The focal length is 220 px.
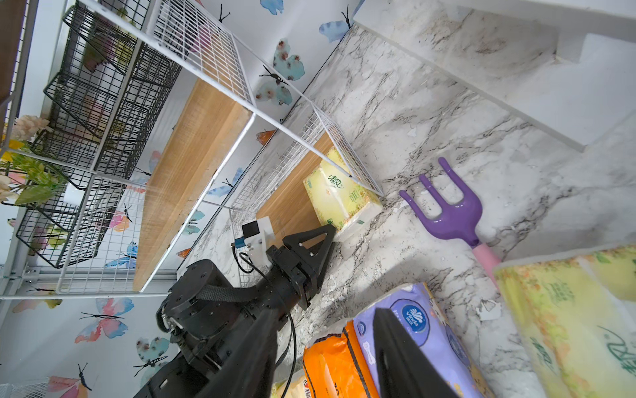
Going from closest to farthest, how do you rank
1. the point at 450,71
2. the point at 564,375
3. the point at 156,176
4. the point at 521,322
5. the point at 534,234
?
the point at 564,375 < the point at 521,322 < the point at 534,234 < the point at 450,71 < the point at 156,176

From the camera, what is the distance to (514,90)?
0.885 ft

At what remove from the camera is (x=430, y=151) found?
0.331 meters

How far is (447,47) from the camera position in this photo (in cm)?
33.5

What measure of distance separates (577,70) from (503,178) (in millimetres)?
122

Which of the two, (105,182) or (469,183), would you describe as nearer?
(469,183)

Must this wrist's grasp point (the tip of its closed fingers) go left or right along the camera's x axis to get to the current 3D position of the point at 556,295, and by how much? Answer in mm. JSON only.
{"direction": "right", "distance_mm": 176}

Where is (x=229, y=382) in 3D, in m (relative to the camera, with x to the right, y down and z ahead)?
(-0.024, 0.045, 0.058)

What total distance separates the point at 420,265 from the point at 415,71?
0.297 meters

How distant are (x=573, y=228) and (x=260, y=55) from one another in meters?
0.597

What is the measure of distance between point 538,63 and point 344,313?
1.317 feet

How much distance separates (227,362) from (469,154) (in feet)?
1.114

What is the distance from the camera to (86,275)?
0.712 m

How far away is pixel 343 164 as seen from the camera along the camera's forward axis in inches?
13.82

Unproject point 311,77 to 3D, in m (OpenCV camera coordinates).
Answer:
(-0.021, -0.298, 0.592)

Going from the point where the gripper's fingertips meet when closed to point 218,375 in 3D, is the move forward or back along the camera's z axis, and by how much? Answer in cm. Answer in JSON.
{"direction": "back", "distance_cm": 3.3}

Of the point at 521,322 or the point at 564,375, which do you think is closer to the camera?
the point at 564,375

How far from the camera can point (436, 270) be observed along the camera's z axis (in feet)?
0.955

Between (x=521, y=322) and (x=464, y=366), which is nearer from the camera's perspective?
(x=521, y=322)

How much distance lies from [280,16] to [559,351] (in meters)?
0.623

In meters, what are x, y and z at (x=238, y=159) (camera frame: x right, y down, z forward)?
(-0.247, -0.109, 0.680)

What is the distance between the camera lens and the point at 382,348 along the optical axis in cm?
8.2

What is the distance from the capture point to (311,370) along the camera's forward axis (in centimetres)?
28.9

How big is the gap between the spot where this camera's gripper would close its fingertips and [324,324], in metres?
0.323

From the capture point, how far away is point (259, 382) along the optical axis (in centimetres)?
7.2

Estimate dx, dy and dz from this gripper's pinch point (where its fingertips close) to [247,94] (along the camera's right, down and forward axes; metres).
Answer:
(-0.067, -0.140, 0.110)

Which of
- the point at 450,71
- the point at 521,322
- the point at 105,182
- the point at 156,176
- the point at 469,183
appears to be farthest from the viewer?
the point at 105,182
